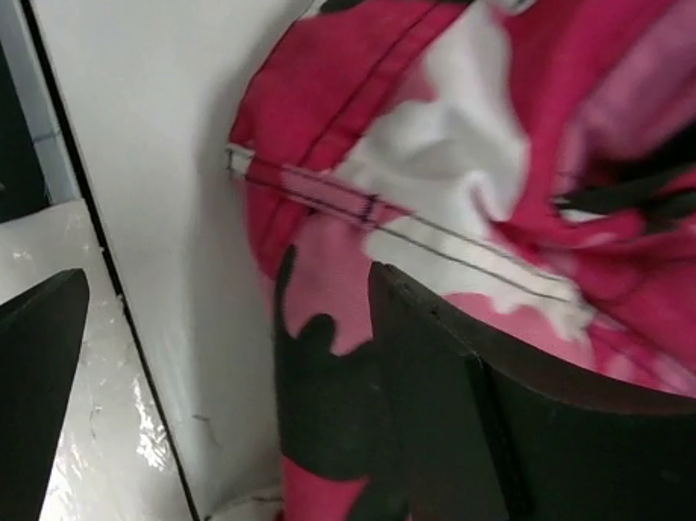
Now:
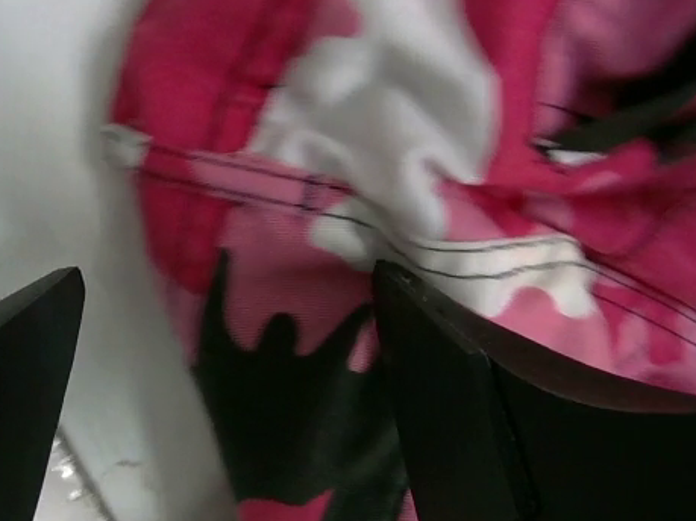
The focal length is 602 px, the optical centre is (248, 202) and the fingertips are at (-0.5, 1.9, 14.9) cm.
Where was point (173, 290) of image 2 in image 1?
[259, 271]
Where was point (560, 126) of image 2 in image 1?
[571, 190]
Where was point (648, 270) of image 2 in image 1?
[634, 316]
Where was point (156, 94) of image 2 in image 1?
[269, 125]
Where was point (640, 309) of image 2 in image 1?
[627, 350]
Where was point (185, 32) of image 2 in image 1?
[299, 87]
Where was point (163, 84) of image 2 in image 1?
[275, 119]
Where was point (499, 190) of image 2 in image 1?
[522, 236]
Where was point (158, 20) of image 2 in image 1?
[278, 74]
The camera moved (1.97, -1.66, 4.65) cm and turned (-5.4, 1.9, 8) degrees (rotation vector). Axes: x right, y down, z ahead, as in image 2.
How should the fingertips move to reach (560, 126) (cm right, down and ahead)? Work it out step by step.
In image 1: (571, 190)
Lens distortion: small
With the camera's turn undone = (571, 190) rotated by (5.4, -1.9, -8) degrees = (540, 91)
Shift in y = 91 - 126 = -35 px
Pixels from centre = 91 - 202 = -111 px
Depth = (focal length * move down - pixels from centre * move ahead) / shift = (602 * (-1.66) - (-111) * 4.65) / (-35) = (-999.32 - (-516.15)) / (-35) = -483.17 / (-35) = 13.8 cm
Right of the camera = (x - centre x) * depth / focal length = (560 - 248) * 13.8 / 602 = 7.2 cm
Down from the camera = (y - centre y) * depth / focal length = (126 - 202) * 13.8 / 602 = -1.7 cm
Offset = (right, down, depth) - fingertips = (7.2, -1.7, 13.8) - (-0.5, 1.9, 14.9) = (7.7, -3.6, -1.1) cm
Between the fingers? no
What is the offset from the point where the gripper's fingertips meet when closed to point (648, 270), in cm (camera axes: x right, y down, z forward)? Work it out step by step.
In image 1: (634, 316)
Lens distortion: small
With the camera's turn undone = (634, 316) rotated by (5.4, -1.9, -8) degrees = (611, 205)
Shift in y = 205 - 270 = -65 px
Pixels from centre = 205 - 202 = 3 px
Depth = (focal length * move down - pixels from centre * move ahead) / shift = (602 * (-1.66) - 3 * 4.65) / (-65) = (-999.32 - 13.95) / (-65) = -1013.27 / (-65) = 15.6 cm
Right of the camera = (x - centre x) * depth / focal length = (648 - 248) * 15.6 / 602 = 10.4 cm
Down from the camera = (y - centre y) * depth / focal length = (270 - 202) * 15.6 / 602 = 1.8 cm
Offset = (right, down, depth) - fingertips = (10.4, 1.8, 15.6) - (-0.5, 1.9, 14.9) = (10.9, -0.1, 0.7) cm
Between the fingers? no
